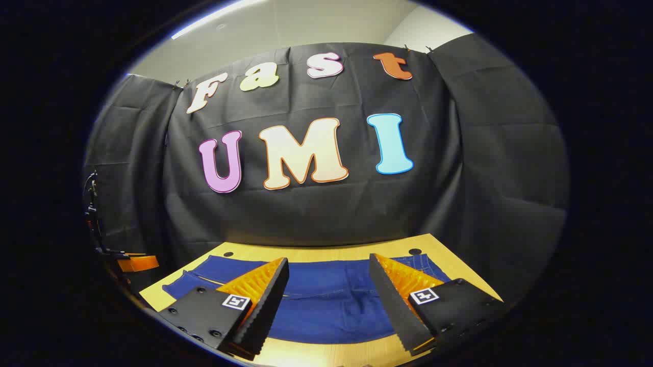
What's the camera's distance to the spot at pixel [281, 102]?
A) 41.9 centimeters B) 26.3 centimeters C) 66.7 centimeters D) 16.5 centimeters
C) 66.7 centimeters
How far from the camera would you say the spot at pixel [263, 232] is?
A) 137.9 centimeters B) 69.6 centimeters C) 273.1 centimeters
B) 69.6 centimeters
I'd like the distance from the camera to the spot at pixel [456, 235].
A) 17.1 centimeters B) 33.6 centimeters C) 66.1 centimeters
C) 66.1 centimeters
